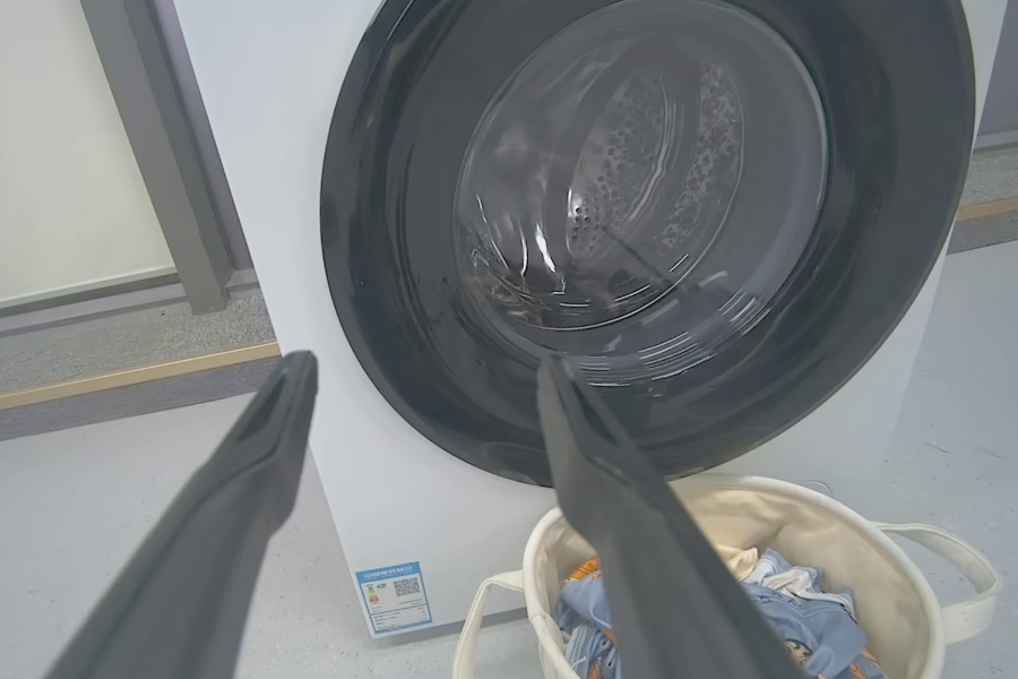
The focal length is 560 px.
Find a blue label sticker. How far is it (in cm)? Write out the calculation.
Pixel: (390, 585)
Endpoints: (365, 604), (425, 590)
Span in the image = √((425 - 365)² + (604 - 590)²) = 62 px
Real span ≈ 6.4 cm
Distance from the camera = focal length · real span / span in the image = 560 · 6.4 / 62 = 57.8 cm
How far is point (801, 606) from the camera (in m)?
0.45
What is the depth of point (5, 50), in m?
0.95
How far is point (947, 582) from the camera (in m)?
0.59
